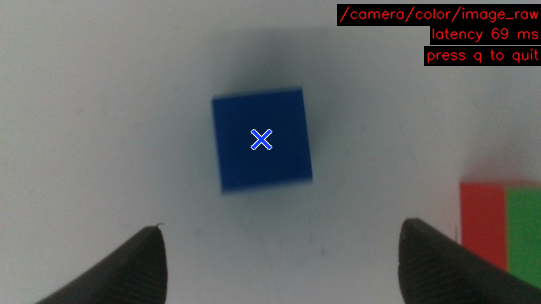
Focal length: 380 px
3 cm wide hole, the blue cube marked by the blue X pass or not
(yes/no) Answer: no
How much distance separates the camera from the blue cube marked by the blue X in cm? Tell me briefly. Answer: Approximately 20.1 cm.
